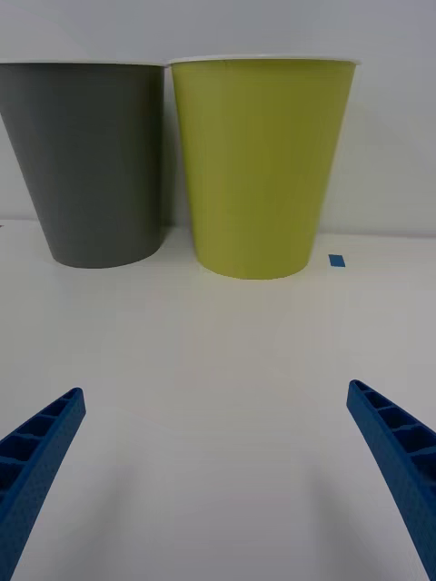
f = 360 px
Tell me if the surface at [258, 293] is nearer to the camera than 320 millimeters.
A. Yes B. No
B
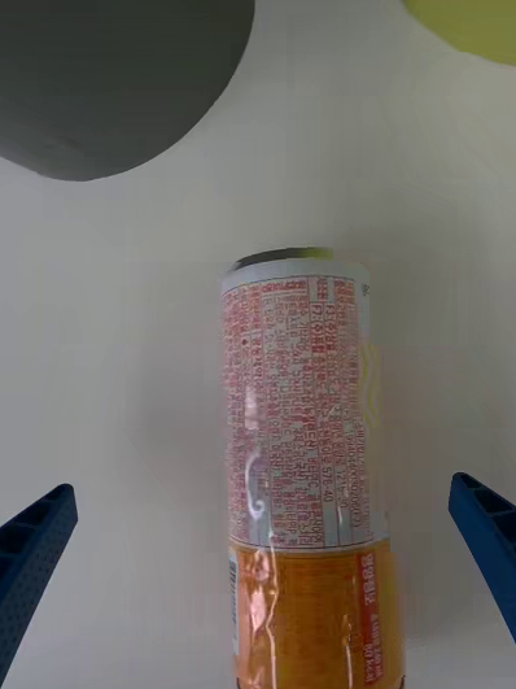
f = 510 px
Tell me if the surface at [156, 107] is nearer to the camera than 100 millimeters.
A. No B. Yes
A
